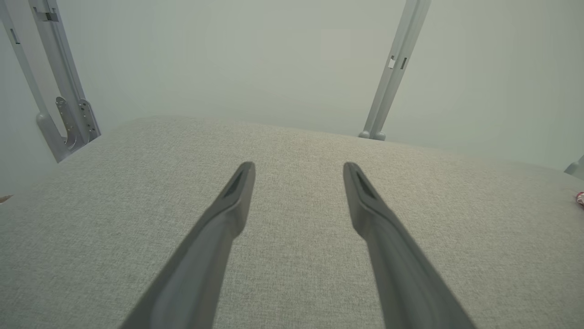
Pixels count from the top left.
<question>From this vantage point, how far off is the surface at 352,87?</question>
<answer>Depth: 0.694 m.</answer>
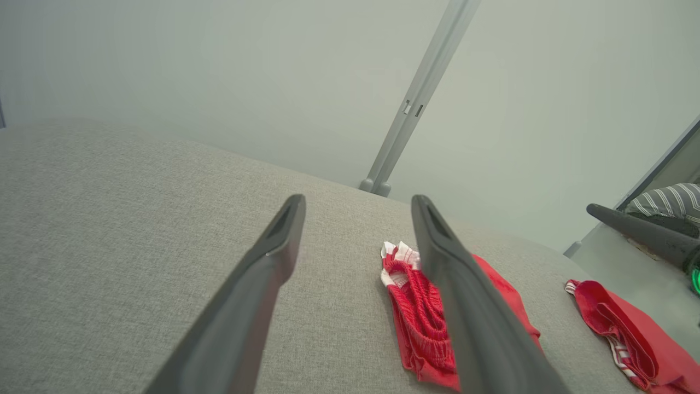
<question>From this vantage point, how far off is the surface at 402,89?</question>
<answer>Depth: 0.680 m.</answer>
